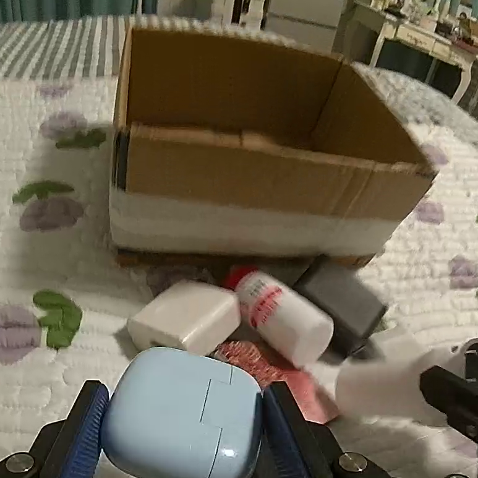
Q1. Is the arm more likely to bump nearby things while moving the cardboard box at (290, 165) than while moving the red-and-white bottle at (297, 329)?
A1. yes

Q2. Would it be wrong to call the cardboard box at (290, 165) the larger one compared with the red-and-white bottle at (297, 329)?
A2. no

